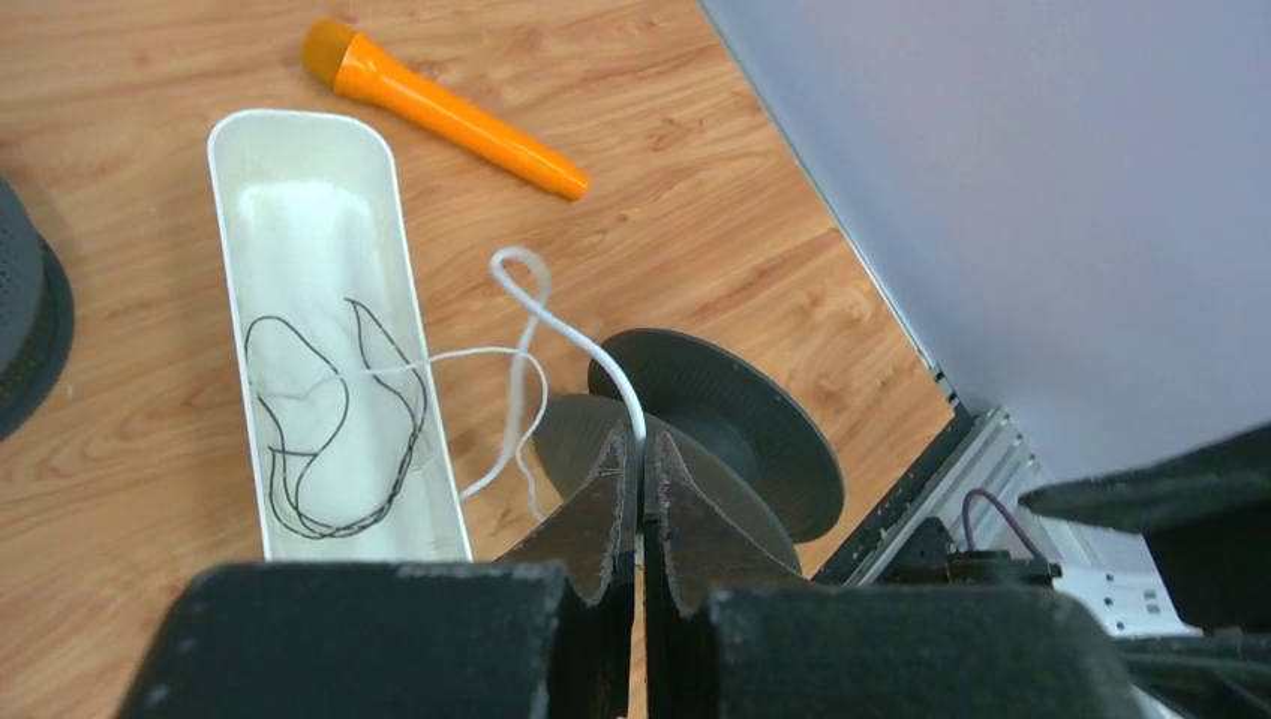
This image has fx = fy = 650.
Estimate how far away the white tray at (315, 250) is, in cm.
42.3
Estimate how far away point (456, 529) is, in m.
0.379
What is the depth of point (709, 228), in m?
0.648
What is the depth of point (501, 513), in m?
0.466
